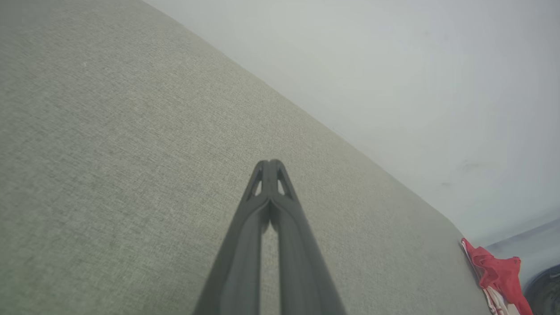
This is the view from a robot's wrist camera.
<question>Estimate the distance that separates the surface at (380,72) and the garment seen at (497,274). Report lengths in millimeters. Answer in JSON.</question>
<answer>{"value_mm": 529}</answer>
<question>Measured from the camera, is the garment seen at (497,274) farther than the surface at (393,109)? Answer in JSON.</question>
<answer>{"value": false}</answer>
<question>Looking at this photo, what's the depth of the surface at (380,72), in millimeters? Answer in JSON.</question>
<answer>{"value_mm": 586}</answer>
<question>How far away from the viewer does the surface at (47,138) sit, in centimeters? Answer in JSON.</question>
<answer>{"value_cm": 15.2}</answer>
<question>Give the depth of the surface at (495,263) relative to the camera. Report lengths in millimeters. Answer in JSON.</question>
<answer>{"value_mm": 434}</answer>
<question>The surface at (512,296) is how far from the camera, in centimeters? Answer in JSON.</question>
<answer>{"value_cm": 41.2}</answer>
